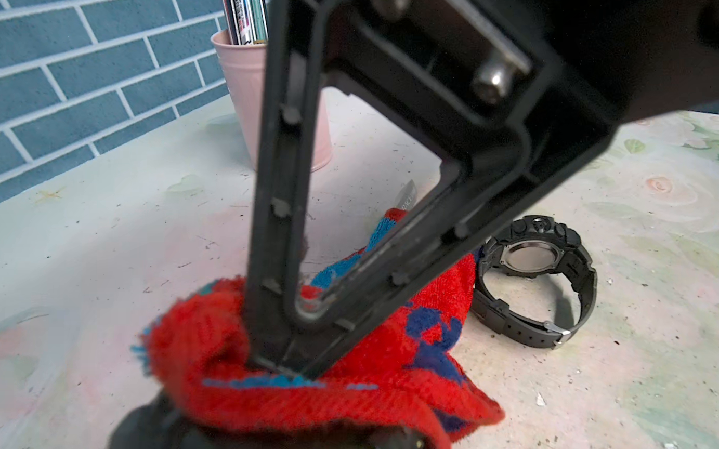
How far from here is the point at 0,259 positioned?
0.318 metres

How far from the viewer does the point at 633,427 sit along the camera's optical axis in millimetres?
156

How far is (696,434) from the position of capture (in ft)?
0.489

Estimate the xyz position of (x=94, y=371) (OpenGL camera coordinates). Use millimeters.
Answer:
(-156, -83, -222)

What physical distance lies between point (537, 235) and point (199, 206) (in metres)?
0.296

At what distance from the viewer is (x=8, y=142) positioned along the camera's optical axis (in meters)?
0.421

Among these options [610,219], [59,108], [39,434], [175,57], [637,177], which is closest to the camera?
[39,434]

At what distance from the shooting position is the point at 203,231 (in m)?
0.319

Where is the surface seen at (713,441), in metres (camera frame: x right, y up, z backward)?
(0.178, -0.102, -0.145)

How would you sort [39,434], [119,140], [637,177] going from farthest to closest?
[119,140] → [637,177] → [39,434]

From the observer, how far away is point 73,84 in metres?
0.460

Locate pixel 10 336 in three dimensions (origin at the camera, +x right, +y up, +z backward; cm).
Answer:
(-22.4, -6.9, -25.1)

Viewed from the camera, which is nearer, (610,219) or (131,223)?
(610,219)

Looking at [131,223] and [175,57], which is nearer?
[131,223]

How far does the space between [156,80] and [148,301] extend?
1.254 ft

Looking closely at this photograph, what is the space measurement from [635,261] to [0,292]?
472 millimetres

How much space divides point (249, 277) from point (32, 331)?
276 millimetres

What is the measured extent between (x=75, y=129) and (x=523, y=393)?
21.44 inches

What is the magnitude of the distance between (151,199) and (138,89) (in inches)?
8.99

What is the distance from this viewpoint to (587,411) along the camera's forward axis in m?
0.165

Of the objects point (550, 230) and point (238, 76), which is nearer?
point (550, 230)

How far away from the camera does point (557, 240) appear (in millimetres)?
202

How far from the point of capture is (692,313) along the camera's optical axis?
0.662ft
